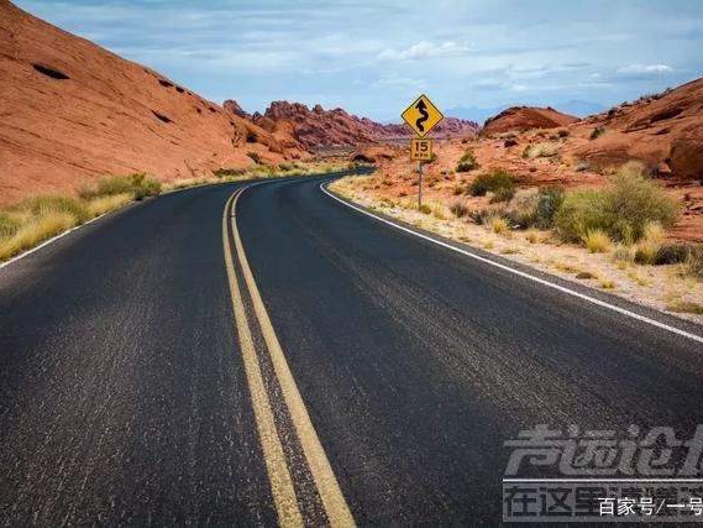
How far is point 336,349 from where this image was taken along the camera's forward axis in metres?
5.09

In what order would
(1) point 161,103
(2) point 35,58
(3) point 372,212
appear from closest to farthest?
(3) point 372,212
(2) point 35,58
(1) point 161,103

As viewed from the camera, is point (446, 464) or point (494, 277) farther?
point (494, 277)

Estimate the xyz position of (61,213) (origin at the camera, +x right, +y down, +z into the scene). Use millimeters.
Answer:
(-8975, -1568, 16088)

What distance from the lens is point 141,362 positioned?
192 inches

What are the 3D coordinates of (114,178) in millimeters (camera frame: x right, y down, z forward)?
(-12355, -4445, 27058)

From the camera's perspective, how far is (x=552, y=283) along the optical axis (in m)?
7.74

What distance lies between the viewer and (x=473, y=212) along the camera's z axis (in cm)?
1786

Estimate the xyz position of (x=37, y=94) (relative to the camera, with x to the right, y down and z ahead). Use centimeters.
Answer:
(-2220, -1198, 3685)

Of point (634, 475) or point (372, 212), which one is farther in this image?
point (372, 212)

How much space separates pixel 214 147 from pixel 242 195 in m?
35.1

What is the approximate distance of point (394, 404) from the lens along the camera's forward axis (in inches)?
153

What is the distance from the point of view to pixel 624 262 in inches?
361

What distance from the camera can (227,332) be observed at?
566cm

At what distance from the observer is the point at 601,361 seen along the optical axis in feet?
15.2

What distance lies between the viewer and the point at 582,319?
5940 mm

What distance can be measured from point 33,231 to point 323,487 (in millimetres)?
12583

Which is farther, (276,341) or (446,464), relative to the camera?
(276,341)

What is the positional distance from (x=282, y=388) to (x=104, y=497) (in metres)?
1.57

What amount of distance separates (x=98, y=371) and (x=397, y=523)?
3.31 metres

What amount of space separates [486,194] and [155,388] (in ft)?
64.6

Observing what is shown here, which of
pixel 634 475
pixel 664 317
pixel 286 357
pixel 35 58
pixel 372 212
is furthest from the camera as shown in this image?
pixel 35 58

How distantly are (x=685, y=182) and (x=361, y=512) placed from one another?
69.1 feet
